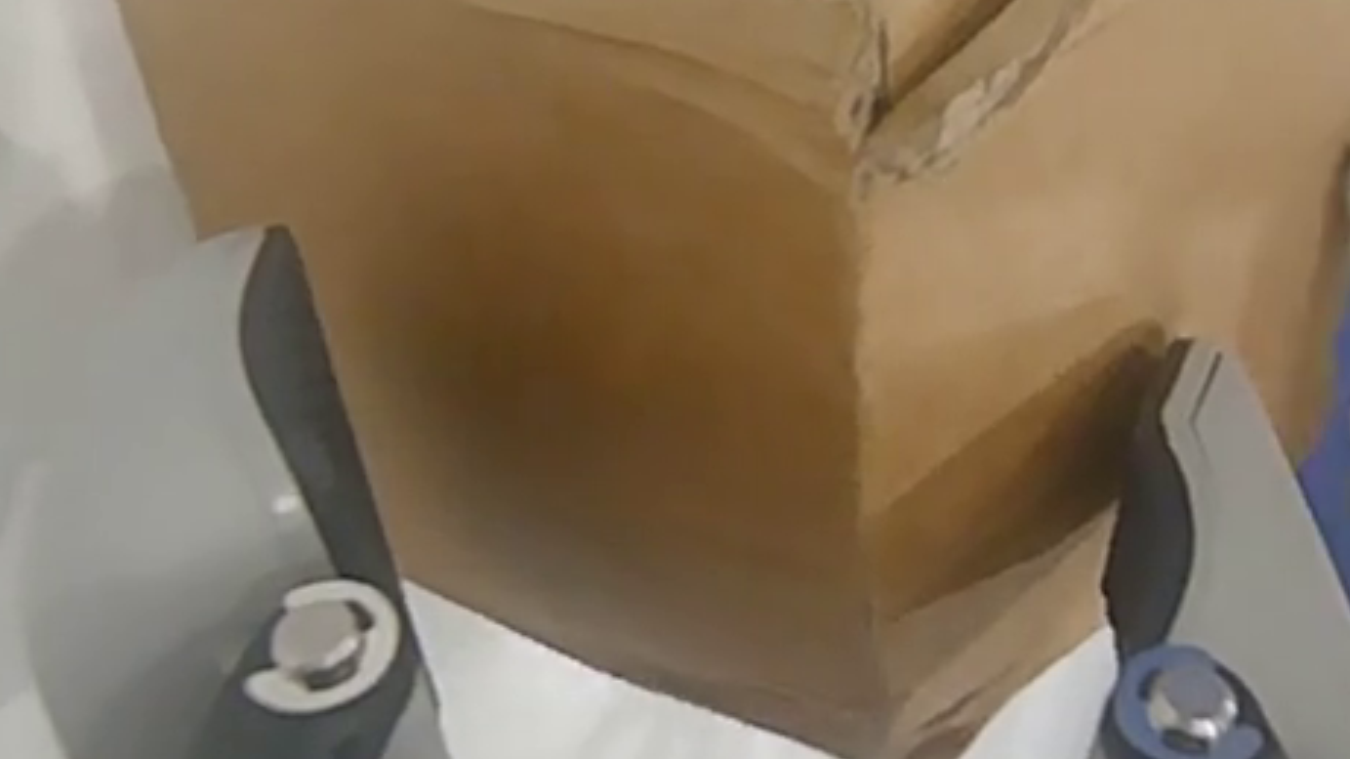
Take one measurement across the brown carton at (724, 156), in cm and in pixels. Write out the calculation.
Actual span ≈ 12.9 cm
Endpoints: (119, 2), (1334, 312)
Span in pixels = sqrt((1334 - 119)^2 + (312 - 2)^2) = 1254 px
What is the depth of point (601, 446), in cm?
11.9
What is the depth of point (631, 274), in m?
0.106
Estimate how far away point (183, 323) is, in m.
0.104
